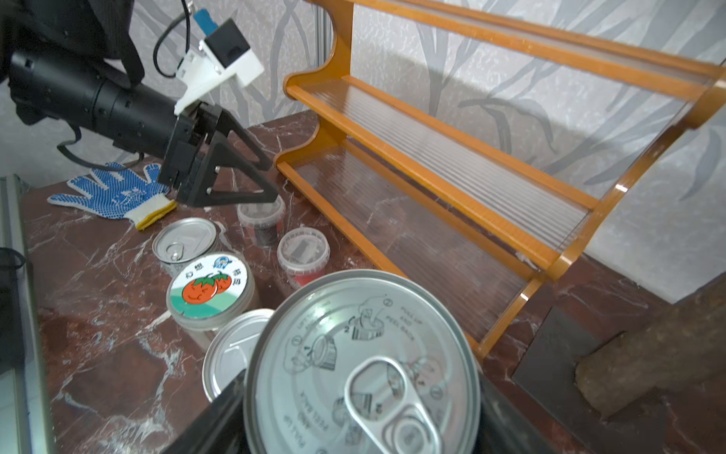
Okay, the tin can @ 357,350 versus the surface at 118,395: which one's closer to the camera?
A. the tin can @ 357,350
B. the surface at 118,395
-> A. the tin can @ 357,350
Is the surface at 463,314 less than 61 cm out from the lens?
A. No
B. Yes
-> B. Yes
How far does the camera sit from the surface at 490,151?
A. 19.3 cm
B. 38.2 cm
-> B. 38.2 cm
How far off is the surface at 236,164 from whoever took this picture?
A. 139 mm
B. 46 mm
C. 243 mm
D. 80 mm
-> C. 243 mm
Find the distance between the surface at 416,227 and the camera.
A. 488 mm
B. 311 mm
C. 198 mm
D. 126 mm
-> A. 488 mm
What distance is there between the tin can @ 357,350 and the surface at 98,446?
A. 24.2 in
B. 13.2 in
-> B. 13.2 in
